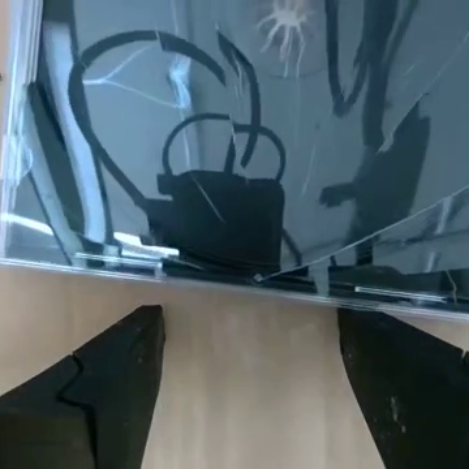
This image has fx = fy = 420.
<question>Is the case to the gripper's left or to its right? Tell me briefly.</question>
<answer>Right, that's it.</answer>
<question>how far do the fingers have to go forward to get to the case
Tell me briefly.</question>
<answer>1.0 cm or so.</answer>
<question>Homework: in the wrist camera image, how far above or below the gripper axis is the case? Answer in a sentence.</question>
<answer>Go 4.0 cm up.</answer>
